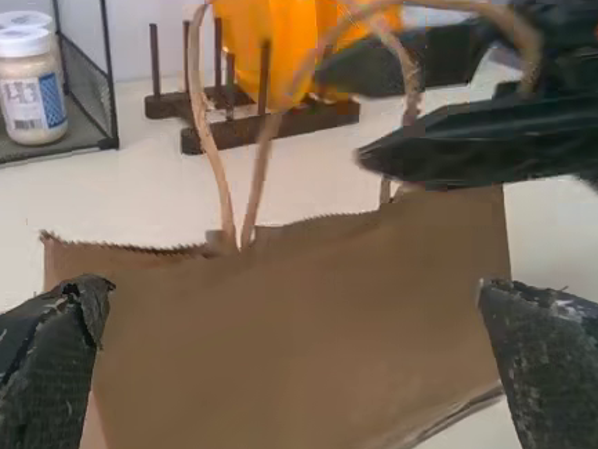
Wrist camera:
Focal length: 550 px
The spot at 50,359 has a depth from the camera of 73 mm.
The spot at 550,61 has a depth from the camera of 181 mm.
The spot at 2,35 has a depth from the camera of 451 mm.
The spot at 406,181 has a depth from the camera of 162 mm.
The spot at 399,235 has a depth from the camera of 212 mm.
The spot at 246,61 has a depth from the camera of 556 mm.
